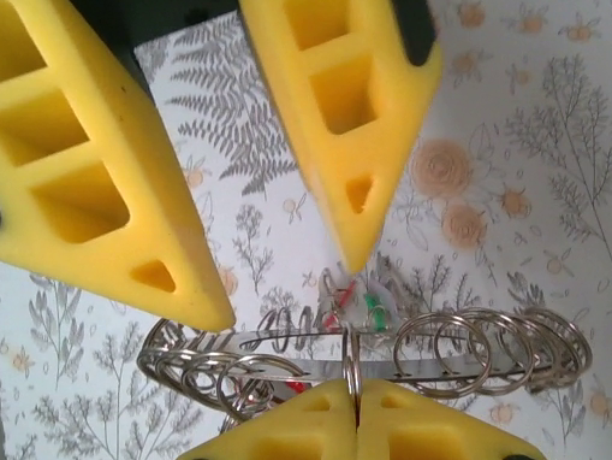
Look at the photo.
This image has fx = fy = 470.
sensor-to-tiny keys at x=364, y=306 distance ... 302 millimeters
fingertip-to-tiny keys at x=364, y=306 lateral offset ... right 10 millimeters
